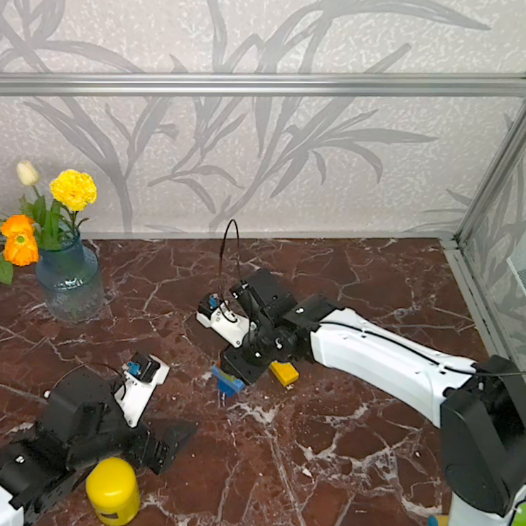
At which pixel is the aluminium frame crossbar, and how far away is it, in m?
(493, 85), 0.955 m
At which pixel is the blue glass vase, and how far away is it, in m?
(72, 285), 0.993 m
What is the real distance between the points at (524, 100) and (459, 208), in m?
0.28
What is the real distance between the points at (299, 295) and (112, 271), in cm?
41.6
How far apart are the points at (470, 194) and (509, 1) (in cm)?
42.5
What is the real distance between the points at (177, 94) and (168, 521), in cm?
76.3
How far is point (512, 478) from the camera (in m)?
0.49
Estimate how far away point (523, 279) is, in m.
0.88
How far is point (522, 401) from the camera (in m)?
0.50
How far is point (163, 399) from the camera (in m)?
0.97
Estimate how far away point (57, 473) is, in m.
0.58
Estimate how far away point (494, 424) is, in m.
0.53
